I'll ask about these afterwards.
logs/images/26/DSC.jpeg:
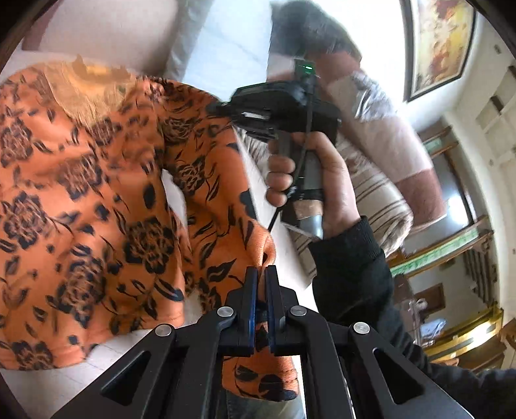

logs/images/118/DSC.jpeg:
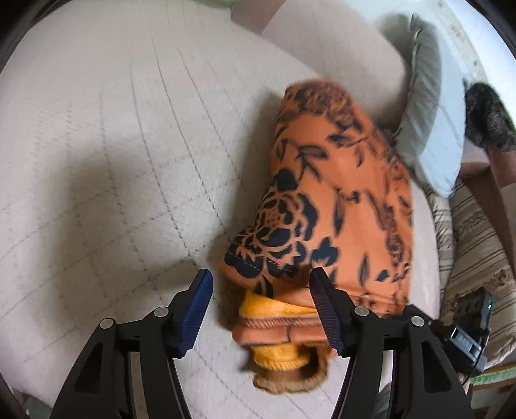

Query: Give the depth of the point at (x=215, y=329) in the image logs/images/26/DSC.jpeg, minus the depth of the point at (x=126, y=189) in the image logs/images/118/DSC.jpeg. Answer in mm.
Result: -50 mm
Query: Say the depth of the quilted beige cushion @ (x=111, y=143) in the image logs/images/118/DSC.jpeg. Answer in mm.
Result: 116 mm
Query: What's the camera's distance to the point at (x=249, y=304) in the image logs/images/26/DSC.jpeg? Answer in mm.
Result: 84 mm
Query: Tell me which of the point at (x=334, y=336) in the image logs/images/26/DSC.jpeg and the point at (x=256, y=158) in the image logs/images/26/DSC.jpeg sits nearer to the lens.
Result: the point at (x=334, y=336) in the image logs/images/26/DSC.jpeg
